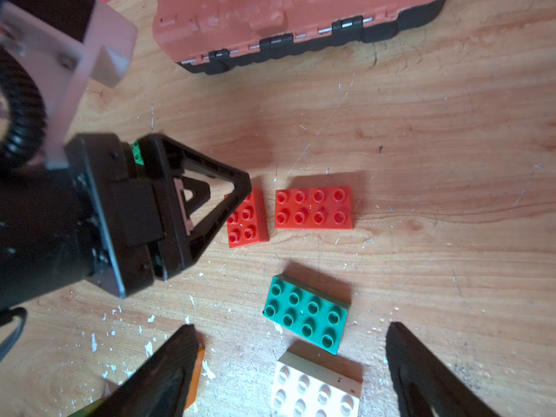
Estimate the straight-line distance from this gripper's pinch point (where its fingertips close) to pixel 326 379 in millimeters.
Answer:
106

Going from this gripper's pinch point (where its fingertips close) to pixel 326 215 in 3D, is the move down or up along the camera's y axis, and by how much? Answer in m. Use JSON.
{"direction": "up", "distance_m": 0.044}

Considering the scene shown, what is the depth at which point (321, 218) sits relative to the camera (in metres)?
0.183

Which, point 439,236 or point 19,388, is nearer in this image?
point 439,236

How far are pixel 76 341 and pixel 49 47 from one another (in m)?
0.352

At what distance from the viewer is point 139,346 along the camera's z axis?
0.281 m

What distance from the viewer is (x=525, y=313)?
137mm

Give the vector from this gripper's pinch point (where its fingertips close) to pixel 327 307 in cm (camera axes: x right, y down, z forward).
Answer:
(3.1, 2.0, 7.8)

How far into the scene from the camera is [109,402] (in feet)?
0.211

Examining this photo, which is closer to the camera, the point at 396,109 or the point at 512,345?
the point at 512,345

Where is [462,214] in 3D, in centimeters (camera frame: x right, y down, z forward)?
(13.1, 0.4, 15.8)

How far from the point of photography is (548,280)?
134 mm

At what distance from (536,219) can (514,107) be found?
0.240 ft

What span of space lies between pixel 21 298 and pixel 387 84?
26.5cm

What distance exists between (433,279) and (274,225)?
13.5 centimetres

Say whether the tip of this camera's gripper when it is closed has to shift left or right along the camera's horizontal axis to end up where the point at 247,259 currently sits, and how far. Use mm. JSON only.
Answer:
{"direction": "left", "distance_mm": 36}

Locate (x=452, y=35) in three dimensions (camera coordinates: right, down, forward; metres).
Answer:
(0.139, -0.127, 0.173)

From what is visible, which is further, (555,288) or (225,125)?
(225,125)

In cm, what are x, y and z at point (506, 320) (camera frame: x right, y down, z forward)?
(14.7, 6.7, 14.1)

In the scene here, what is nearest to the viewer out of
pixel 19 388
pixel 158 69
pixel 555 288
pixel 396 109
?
pixel 555 288

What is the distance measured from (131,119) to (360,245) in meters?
0.345

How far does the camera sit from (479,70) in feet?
0.533

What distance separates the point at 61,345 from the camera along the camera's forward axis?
1.136ft

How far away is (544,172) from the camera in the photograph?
14.0 cm

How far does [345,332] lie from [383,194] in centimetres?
10.7

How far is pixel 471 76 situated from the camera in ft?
0.539

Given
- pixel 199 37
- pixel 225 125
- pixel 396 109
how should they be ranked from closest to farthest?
pixel 396 109, pixel 199 37, pixel 225 125
